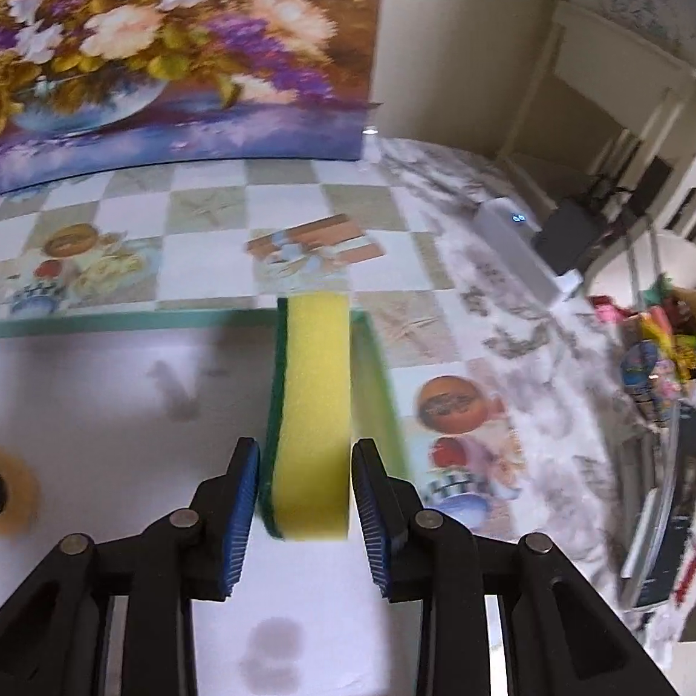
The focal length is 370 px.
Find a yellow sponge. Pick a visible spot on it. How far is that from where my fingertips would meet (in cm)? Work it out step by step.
Where the fingertips would meet: at (304, 453), depth ≈ 12.9 cm
Yellow sponge: at (310, 419), depth ≈ 12.0 cm
Ahead = object depth - fingertip depth = 12.0 - 12.9 = -0.9 cm
Right of the fingertips ≈ 0.2 cm
Down from the fingertips ≈ -1.4 cm
Straight-line distance = sqrt(ahead^2 + right^2 + down^2) = sqrt((-0.9)^2 + 0.2^2 + (-1.4)^2) = 1.7 cm
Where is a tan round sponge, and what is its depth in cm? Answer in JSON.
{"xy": [14, 520], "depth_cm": 13.4}
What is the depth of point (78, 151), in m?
0.279
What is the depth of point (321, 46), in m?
0.259
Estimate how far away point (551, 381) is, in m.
0.237
